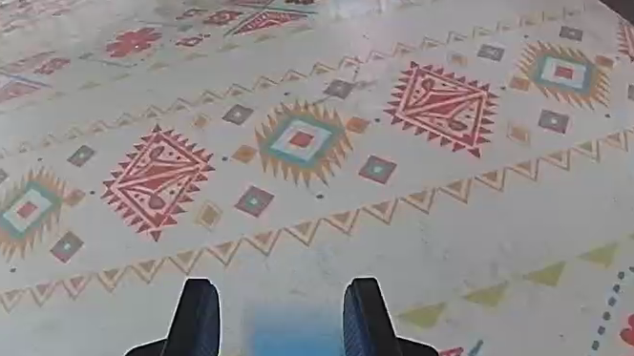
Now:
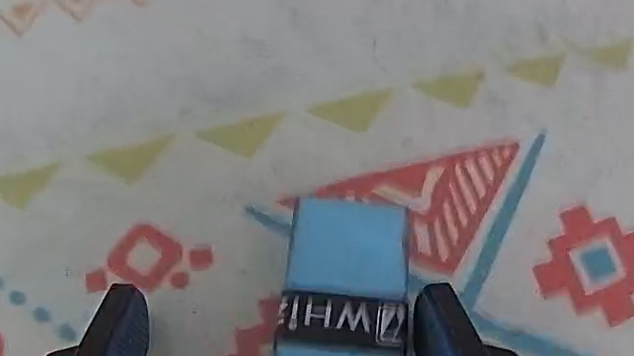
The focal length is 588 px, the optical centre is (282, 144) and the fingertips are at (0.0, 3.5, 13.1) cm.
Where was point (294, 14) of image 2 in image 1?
[325, 272]
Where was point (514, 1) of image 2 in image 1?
[479, 244]
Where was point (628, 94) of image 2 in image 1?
[555, 304]
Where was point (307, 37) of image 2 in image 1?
[332, 286]
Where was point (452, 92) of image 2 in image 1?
[421, 318]
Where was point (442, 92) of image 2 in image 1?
[415, 318]
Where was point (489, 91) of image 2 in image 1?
[448, 314]
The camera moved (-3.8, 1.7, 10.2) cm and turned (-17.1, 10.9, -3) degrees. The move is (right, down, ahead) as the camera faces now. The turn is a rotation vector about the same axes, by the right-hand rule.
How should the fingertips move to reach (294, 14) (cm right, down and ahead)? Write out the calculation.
Same point in image 1: (325, 272)
Lens distortion: small
With the camera's turn undone = (325, 272) rotated by (17.1, -10.9, 3) degrees = (210, 93)
Shift in x = 210 − 294 = -84 px
Pixels from centre = 210 − 282 = -72 px
Depth = (focal length × move right − pixels from centre × move ahead) / shift = (588 × (-3.8) − (-72) × 10.2) / (-84) = (-2234.4 − (-734.4)) / (-84) = -1500 / (-84) = 17.9 cm
Right of the camera = (x − centre x) × depth / focal length = (294 − 282) × 17.9 / 588 = 0.4 cm
Down from the camera = (y − centre y) × depth / focal length = (14 − 144) × 17.9 / 588 = -4.0 cm
From the fingertips = (right, down, depth) − fingertips = (0.4, -4.0, 17.9) − (0.0, 3.5, 13.1) = (0.4, -7.5, 4.8) cm
If I closed now, would that point be between the fingertips? no
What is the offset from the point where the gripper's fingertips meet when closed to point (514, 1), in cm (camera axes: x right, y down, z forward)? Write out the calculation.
Same point in image 1: (479, 244)
Lens distortion: significant, but it mostly cancels in the depth
With the camera's turn undone = (479, 244) rotated by (17.1, -10.9, 3) degrees = (358, 73)
Shift in x = 358 − 514 = -156 px
Pixels from centre = 358 − 282 = 76 px
Depth = (focal length × move right − pixels from centre × move ahead) / shift = (588 × (-3.8) − 76 × 10.2) / (-156) = (-2234.4 − 775.2) / (-156) = -3009.6 / (-156) = 19.3 cm
Right of the camera ≈ 8.2 cm
Down from the camera ≈ -5.0 cm
From the fingertips = (right, down, depth) − fingertips = (8.2, -5.0, 19.3) − (0.0, 3.5, 13.1) = (8.2, -8.5, 6.2) cm
If I closed now, would that point be between the fingertips? no
